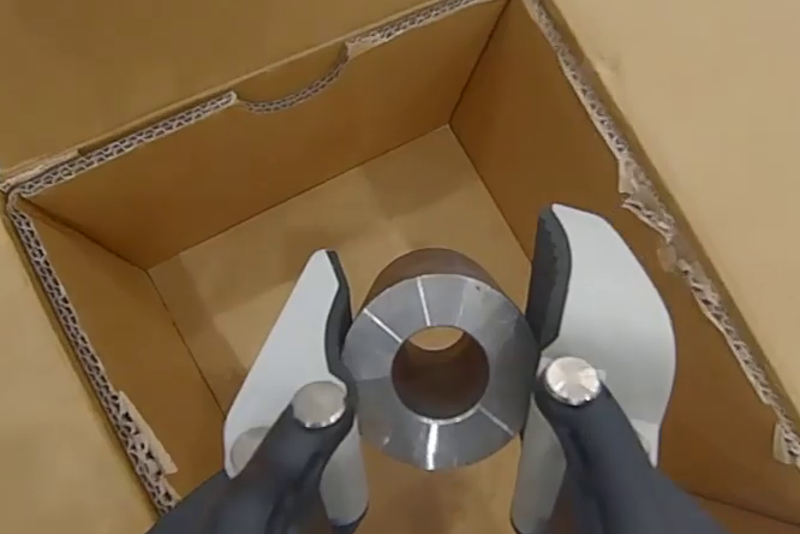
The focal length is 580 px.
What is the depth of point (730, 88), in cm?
26.2
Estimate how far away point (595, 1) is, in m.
0.266
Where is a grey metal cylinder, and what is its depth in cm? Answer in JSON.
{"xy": [465, 403], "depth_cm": 11.6}
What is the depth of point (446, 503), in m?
0.359
